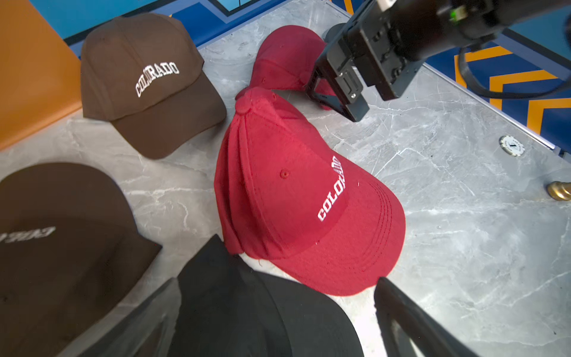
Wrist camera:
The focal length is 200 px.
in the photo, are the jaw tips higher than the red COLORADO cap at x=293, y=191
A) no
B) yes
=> A
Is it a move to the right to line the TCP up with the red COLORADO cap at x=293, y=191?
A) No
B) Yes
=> B
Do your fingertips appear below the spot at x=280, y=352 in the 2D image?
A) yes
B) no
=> B
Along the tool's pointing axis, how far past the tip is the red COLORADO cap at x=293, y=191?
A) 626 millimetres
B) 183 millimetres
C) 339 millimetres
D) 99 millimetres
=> D
